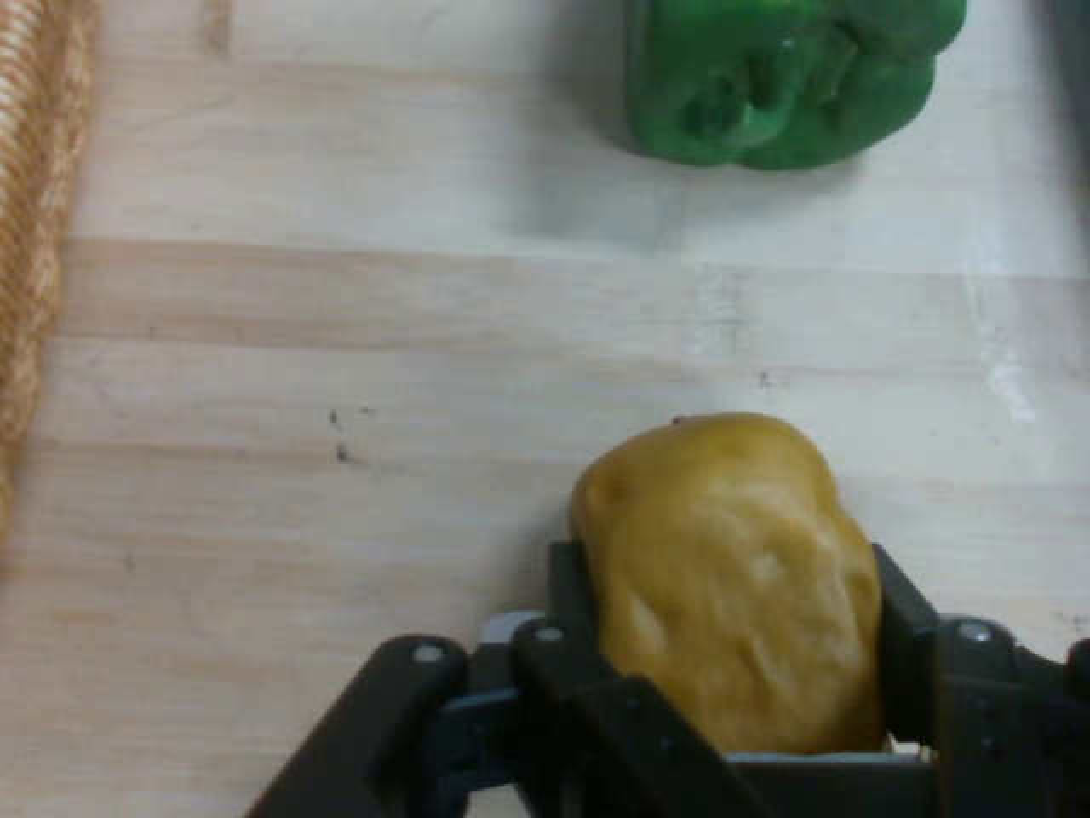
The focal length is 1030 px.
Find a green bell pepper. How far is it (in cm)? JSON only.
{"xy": [782, 77], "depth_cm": 21.0}
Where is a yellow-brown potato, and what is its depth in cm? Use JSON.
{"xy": [731, 580], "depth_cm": 15.5}
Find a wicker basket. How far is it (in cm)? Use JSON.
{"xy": [31, 237], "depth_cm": 17.7}
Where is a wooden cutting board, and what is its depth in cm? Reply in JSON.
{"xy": [307, 445], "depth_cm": 22.7}
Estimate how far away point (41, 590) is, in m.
0.219
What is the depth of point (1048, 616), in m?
0.219
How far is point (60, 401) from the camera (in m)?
0.229
